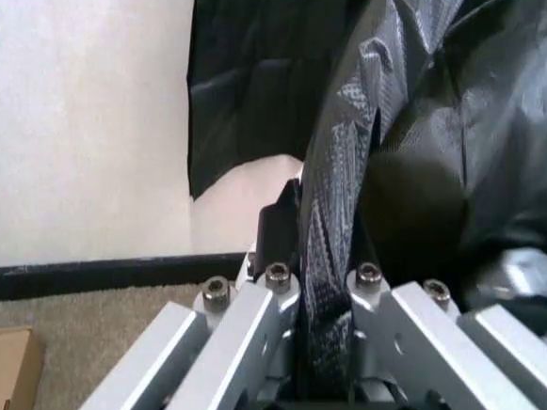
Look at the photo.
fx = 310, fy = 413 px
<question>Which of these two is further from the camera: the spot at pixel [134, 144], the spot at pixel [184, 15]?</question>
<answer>It would be the spot at pixel [134, 144].</answer>
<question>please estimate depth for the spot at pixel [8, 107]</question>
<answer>Maybe 0.338 m.</answer>
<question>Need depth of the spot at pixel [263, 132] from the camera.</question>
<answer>Depth: 0.421 m.</answer>
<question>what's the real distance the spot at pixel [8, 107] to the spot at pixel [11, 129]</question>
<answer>roughly 0.021 m</answer>
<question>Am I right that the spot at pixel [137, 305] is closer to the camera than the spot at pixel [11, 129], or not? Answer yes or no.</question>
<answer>No</answer>
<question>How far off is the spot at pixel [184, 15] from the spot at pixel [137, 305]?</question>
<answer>Approximately 0.362 m.</answer>
